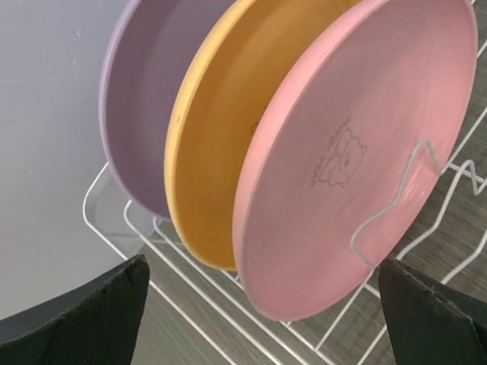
Query: Is the lavender plate at (144, 75) right of the gripper or left of it?
Result: left
Query: How far in front of the end effector tip, along its axis, is the lavender plate at (144, 75), in inches? A rough figure will do.
Result: 5
